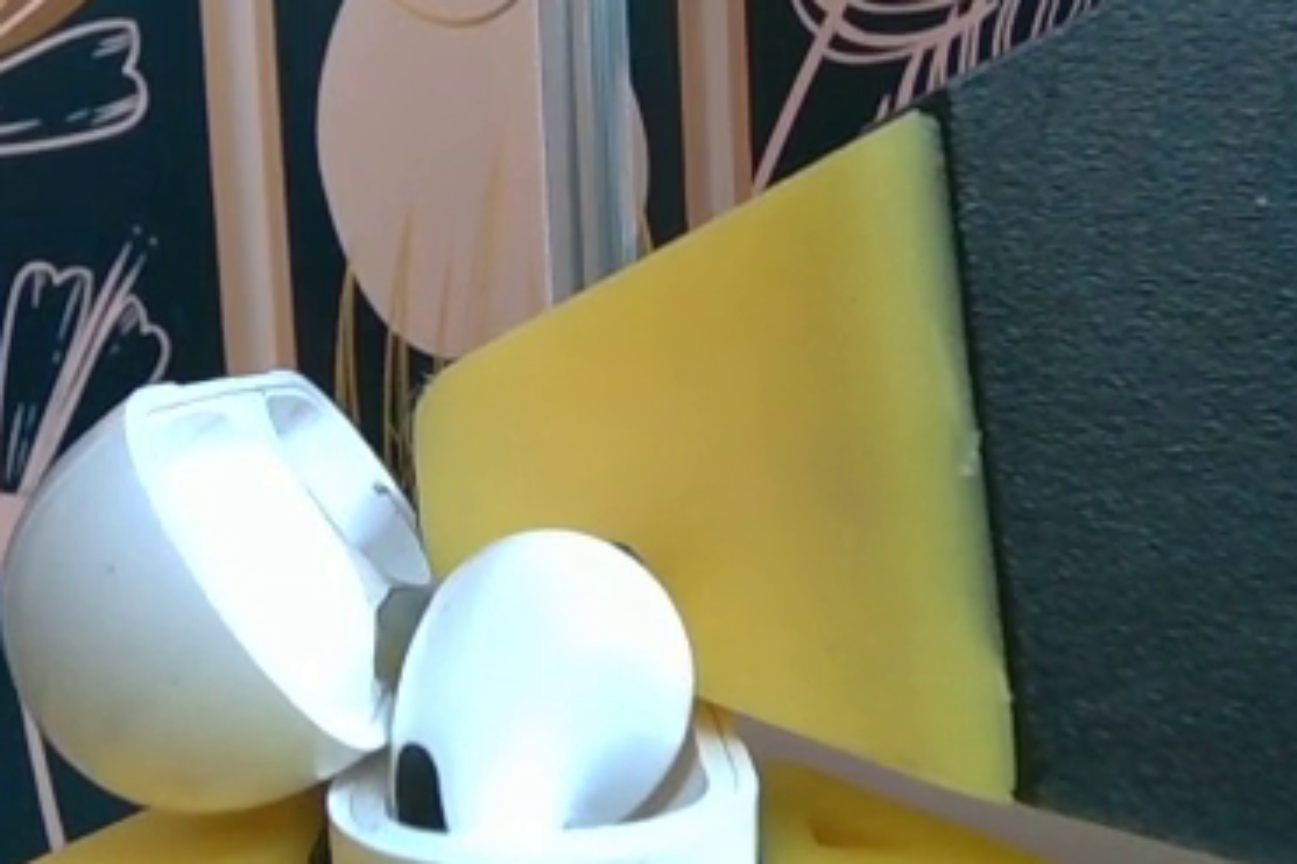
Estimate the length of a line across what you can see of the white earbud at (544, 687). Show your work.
True size ≈ 1.5 cm
Edges: (403, 673), (695, 702)
Apparent size = √((695 − 403)² + (702 − 673)²) = 293 px
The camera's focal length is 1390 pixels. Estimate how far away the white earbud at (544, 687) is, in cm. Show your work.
Depth = focal length × true size ÷ apparent size = 1390 × 1.5 ÷ 293 = 7.1 cm
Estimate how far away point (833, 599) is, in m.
0.071
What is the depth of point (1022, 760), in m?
0.069
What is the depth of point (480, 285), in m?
0.775
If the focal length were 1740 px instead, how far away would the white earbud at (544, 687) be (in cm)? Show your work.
Depth = focal length × true size ÷ apparent size = 1740 × 1.5 ÷ 293 = 8.9 cm
